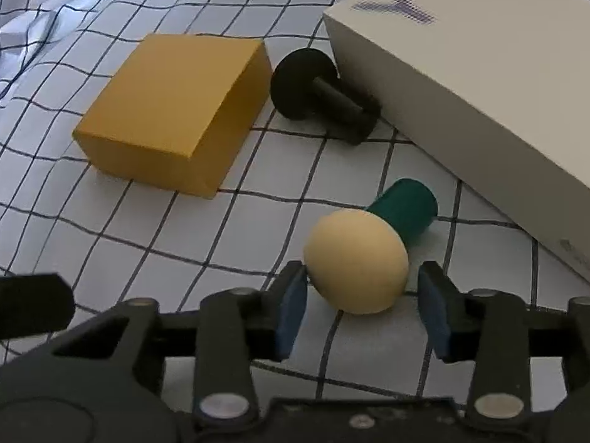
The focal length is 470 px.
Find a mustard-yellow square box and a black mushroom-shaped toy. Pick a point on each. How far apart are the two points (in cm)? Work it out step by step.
Mustard-yellow square box: pixel (171, 114), depth: about 21.8 cm
Black mushroom-shaped toy: pixel (318, 101), depth: about 22.7 cm
Offset in the image plane: about 7.3 cm
Depth offset = 22.7 - 21.8 = 0.9 cm
Straight-line distance = sqrt(offset in the image plane^2 + depth offset^2) = sqrt(7.3^2 + 0.9^2) = 7.4 cm
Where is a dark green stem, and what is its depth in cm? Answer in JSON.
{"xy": [405, 209], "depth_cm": 17.7}
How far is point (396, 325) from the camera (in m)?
0.160
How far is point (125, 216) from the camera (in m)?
0.224
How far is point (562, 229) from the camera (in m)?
0.159
